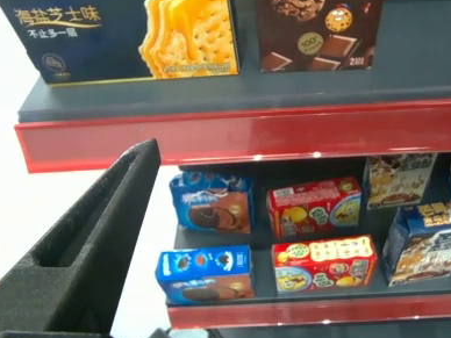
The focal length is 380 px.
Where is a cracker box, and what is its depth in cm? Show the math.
Pixel: (124, 22)
Opposite edges: (12, 24), (233, 24)
Span in pixels = 233 - 12 = 221 px
Physical span ≈ 14.6 cm
Distance = focal length × physical span / span in pixels = 380 × 14.6 / 221 = 25.1 cm
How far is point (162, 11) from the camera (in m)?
0.249
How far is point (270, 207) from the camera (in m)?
0.587
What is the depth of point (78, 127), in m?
0.268
